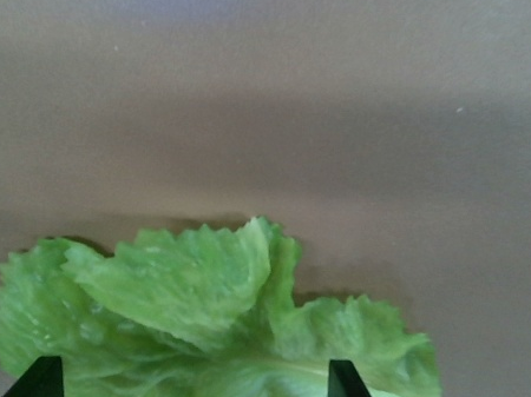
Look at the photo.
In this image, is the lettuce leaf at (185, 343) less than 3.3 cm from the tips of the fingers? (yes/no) yes
